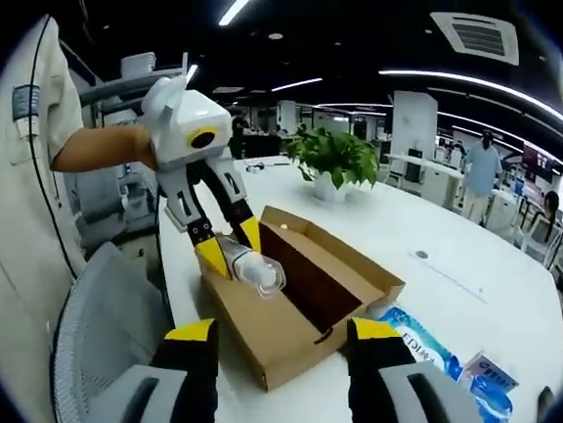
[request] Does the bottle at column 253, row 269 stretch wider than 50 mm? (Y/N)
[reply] N
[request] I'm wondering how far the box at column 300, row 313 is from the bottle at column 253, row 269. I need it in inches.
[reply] My estimate is 8.1 in.
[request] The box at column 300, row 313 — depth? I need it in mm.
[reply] Depth: 333 mm.
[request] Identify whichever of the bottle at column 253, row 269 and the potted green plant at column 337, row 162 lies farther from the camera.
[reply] The potted green plant.
